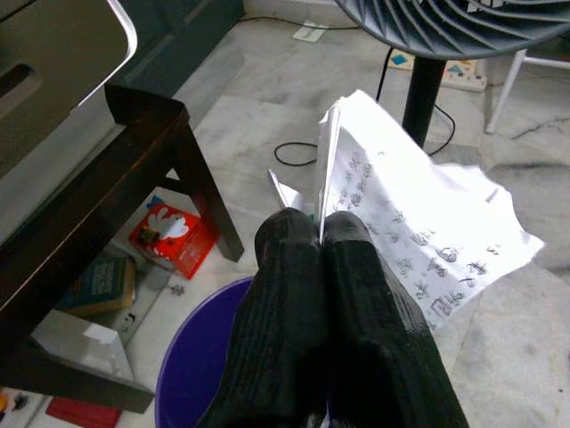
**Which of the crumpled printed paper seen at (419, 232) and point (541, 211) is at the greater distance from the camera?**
point (541, 211)

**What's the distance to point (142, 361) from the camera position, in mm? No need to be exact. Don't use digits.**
seven hundred fifty-seven millimetres

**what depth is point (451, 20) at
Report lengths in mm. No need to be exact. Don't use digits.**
two hundred eighty millimetres

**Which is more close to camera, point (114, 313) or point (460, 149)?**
point (114, 313)

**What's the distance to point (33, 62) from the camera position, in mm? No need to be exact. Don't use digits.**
three hundred fourteen millimetres

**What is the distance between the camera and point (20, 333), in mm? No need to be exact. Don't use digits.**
three hundred ninety-nine millimetres

